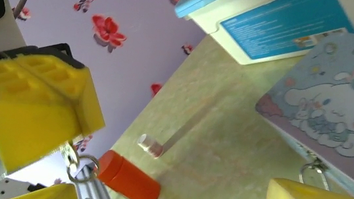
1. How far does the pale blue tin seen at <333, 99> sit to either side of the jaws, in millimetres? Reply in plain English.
Taken left-right from the claw, the pale blue tin seen at <333, 99> is located 151 mm to the right.
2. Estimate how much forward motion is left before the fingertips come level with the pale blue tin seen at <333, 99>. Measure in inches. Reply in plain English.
The approach depth from the fingertips to the pale blue tin seen at <333, 99> is about 5.6 in.
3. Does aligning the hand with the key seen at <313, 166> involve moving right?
Yes
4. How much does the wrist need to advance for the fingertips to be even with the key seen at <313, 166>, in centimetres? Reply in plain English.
The gripper's remaining advance to be level with the key seen at <313, 166> is 12.1 cm.
